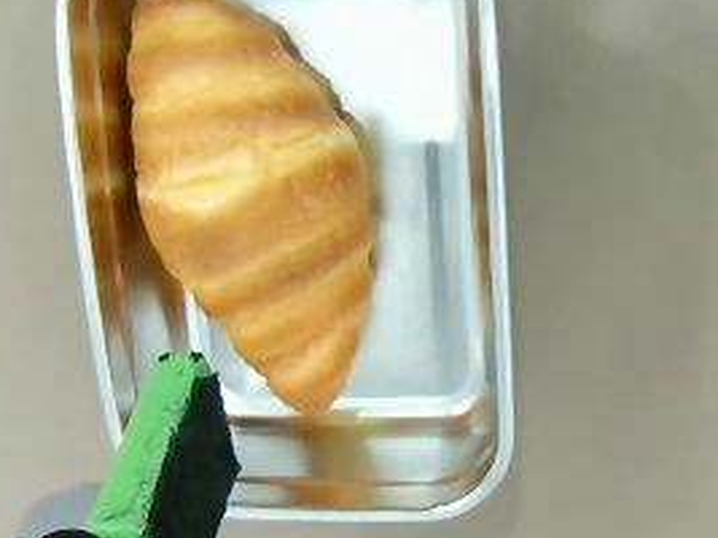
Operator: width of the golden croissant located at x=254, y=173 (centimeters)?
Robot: 7.3 cm.
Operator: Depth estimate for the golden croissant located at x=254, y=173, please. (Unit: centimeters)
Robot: 27.7 cm.
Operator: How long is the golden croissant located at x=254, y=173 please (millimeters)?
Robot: 121 mm.
